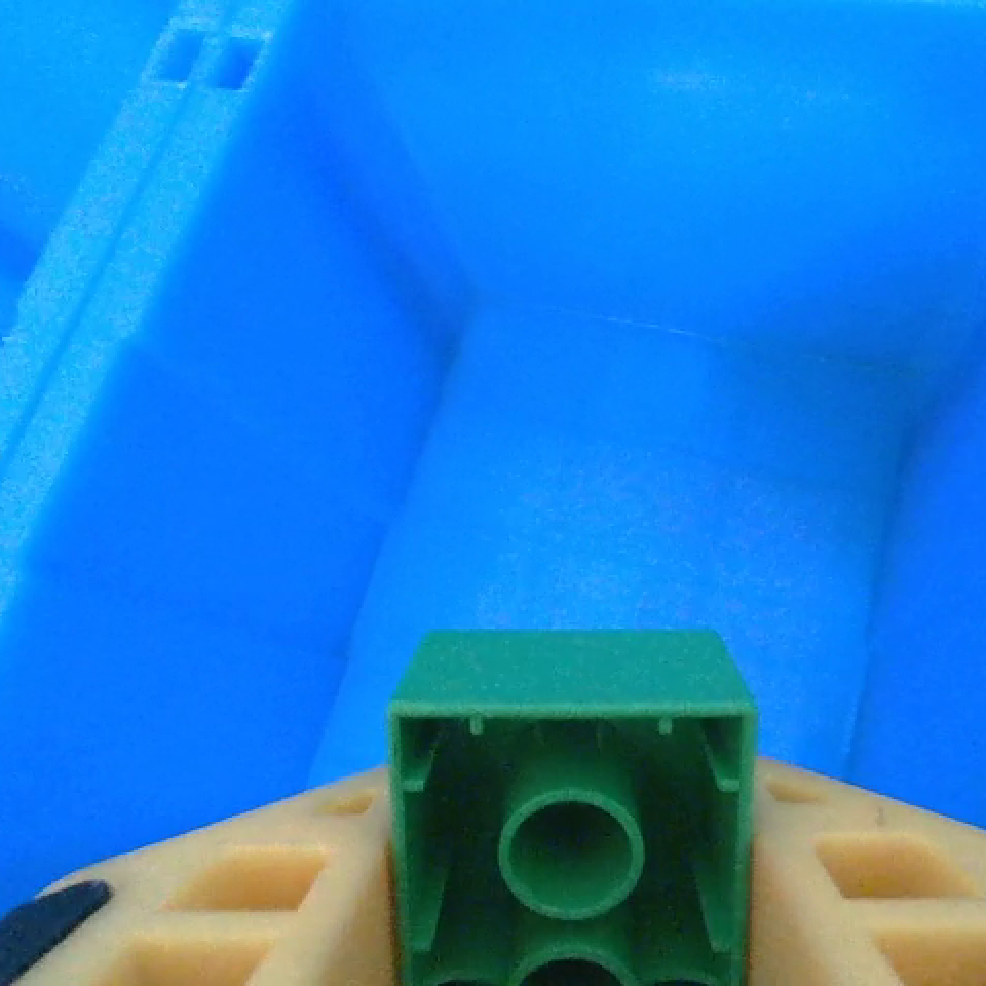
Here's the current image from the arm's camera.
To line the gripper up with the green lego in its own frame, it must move 0.8 inches up.
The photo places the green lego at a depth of 2.7 inches.
